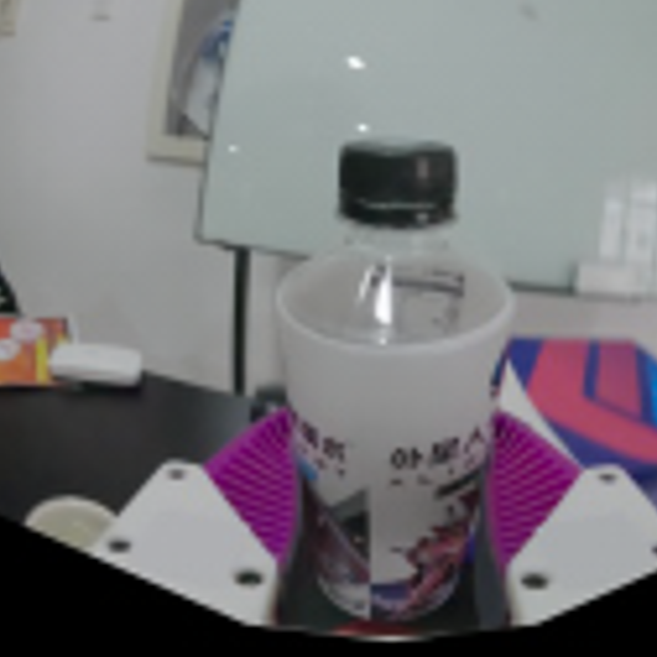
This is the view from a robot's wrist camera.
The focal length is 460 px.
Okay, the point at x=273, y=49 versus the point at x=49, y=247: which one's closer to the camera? the point at x=273, y=49
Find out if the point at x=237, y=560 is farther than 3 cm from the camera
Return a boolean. True
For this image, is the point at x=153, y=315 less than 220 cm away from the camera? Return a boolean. True
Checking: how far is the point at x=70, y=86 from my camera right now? Maybe 114.6 cm.
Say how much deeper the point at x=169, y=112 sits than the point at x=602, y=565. The point at x=169, y=112 sits 105.8 cm further back.
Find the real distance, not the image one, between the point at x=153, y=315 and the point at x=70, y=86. 80.2 cm or so.
